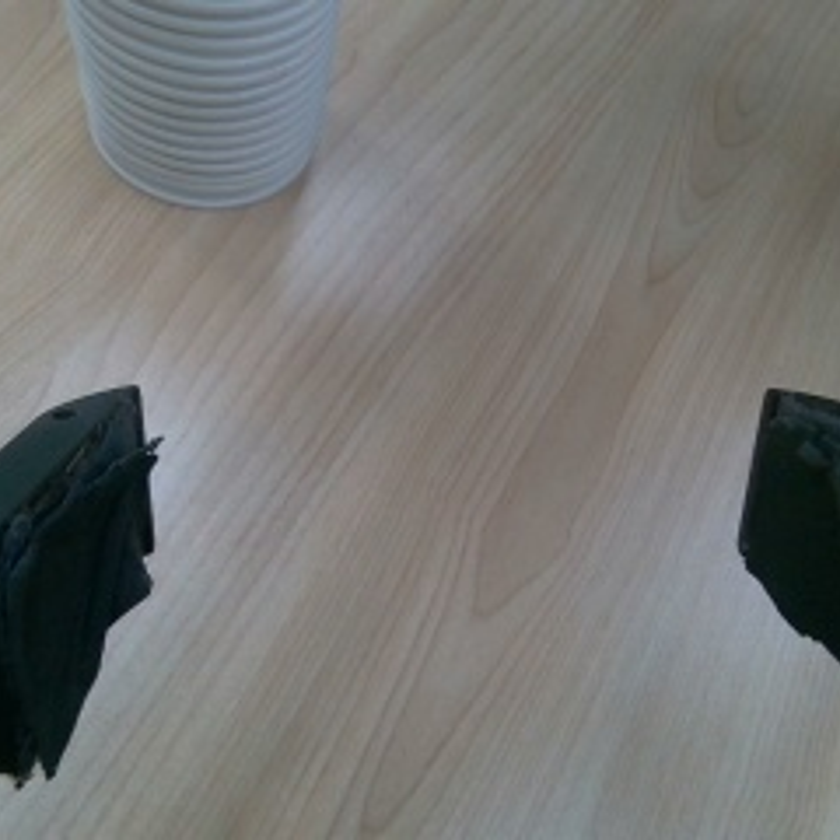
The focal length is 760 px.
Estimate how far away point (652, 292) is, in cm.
24.9
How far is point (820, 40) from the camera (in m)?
0.316
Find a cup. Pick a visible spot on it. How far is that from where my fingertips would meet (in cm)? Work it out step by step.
Where the fingertips would meet: pixel (438, 434), depth: about 11.2 cm
Cup: pixel (204, 71), depth: about 18.4 cm
Forward = object depth - fingertip depth = 18.4 - 11.2 = 7.2 cm
Right of the fingertips: about -5.0 cm
Down from the fingertips: about -8.7 cm
Distance = sqrt(forward^2 + right^2 + down^2) = sqrt(7.2^2 + (-5.0)^2 + (-8.7)^2) = 12.4 cm
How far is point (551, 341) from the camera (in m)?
0.235
